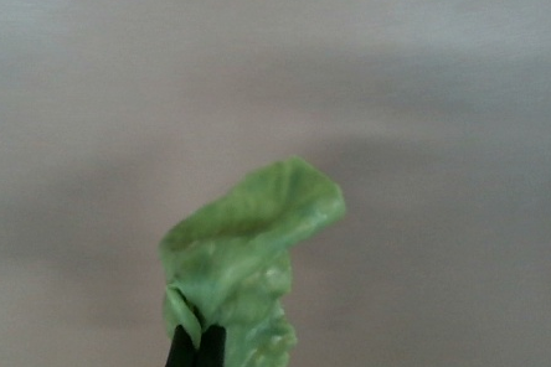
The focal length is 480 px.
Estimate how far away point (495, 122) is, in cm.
28.6
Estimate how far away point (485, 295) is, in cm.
31.9
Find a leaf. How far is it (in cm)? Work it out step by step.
Location: (251, 269)
Endpoints: (169, 230), (292, 277)
Apparent span = sqrt((292 - 169)**2 + (277 - 230)**2) = 132 px
Actual span ~ 4.5 cm
Depth = focal length * actual span / apparent span = 480 * 4.5 / 132 = 16.4 cm
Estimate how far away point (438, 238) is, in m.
0.30
